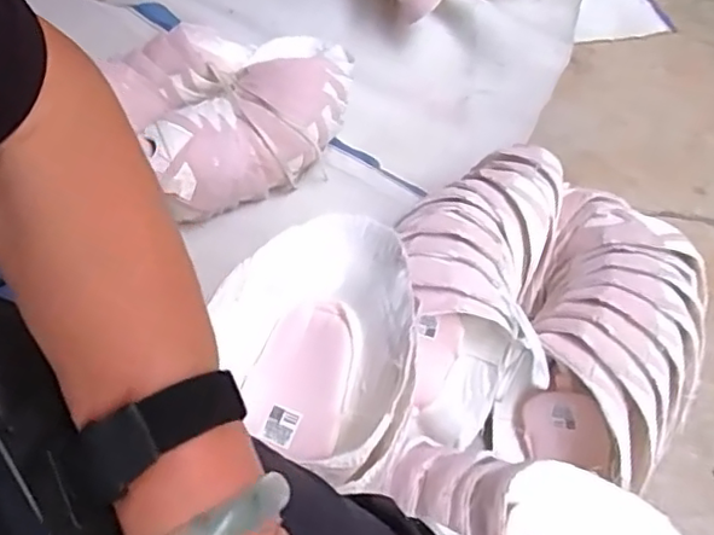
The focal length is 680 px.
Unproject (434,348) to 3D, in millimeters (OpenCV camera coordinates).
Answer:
(77, 77, 739)

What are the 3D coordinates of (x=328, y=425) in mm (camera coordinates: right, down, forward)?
(-22, 102, 485)

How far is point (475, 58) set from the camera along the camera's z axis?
43.80 inches

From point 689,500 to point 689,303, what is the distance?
20.4 centimetres

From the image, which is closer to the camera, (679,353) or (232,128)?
(679,353)

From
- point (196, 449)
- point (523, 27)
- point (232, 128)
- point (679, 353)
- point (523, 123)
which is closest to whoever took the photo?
point (196, 449)

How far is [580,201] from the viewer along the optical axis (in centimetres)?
85.8

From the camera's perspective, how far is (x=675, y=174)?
1.037m

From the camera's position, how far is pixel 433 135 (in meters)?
1.009

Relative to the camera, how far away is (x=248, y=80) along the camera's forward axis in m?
0.853

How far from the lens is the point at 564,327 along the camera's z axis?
71.7 cm

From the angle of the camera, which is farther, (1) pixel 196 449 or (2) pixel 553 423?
(2) pixel 553 423

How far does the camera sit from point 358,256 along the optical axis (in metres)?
0.535

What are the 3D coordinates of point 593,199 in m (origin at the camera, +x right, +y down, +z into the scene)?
(0.285, -0.089, 0.846)

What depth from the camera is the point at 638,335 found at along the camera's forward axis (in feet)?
2.315

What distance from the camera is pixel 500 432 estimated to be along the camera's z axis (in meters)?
0.756

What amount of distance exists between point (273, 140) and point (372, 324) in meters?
0.380

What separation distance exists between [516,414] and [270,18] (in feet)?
2.810

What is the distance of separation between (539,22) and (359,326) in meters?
0.883

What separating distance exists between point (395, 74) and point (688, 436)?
62.6cm

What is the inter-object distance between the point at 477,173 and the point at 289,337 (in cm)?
40.4

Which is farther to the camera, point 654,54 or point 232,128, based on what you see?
point 654,54

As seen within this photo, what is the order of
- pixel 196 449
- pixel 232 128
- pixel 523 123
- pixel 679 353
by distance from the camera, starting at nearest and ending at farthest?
pixel 196 449 → pixel 679 353 → pixel 232 128 → pixel 523 123
